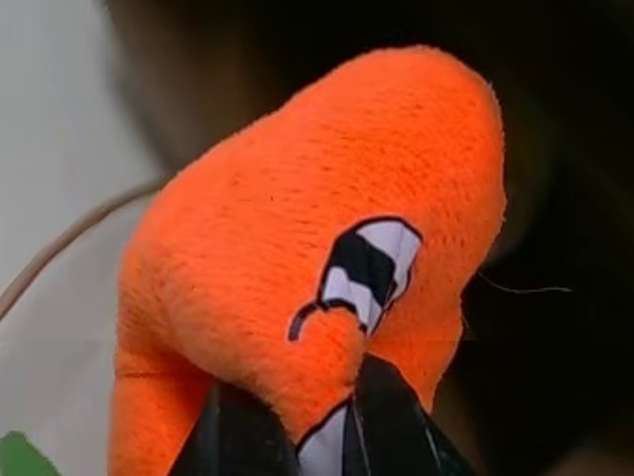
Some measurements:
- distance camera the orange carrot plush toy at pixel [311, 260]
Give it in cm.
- 8.5cm
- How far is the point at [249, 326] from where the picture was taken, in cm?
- 7.9cm
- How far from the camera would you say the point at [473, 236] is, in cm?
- 10.6cm
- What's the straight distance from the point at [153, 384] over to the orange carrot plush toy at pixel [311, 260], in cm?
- 3.1cm
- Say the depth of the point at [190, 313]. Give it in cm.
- 8.3cm
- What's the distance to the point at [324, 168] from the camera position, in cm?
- 9.4cm
